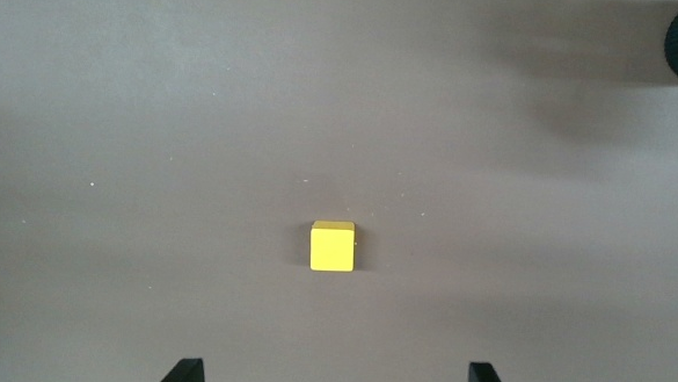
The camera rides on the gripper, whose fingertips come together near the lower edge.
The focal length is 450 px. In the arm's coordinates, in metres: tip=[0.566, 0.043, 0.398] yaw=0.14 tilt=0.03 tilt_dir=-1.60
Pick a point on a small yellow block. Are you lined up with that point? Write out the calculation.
Small yellow block: at (333, 237)
Spot straight below the gripper: (360, 211)
Gap right in the image: about -0.031 m
Gap up in the image: about -0.023 m
Image right, in the arm's axes = (cos(yaw), sin(yaw)) = (cos(0.14), sin(0.14)) = (0.990, 0.140)
Image up, in the arm's axes = (-sin(yaw), cos(yaw)) = (-0.140, 0.990)
Move = gap right * image right + gap up * image up = -0.031 * (0.990, 0.140) + (-0.023) * (-0.140, 0.990) = (-0.027, -0.027) m
New position = tip + move = (0.566, 0.043) + (-0.027, -0.027) = (0.539, 0.016) m
Length of the move = sqrt((-0.027)^2 + (-0.027)^2) = 0.038 m
Lined up (within 0.02 m)? 0.038 >= 0.02, so no
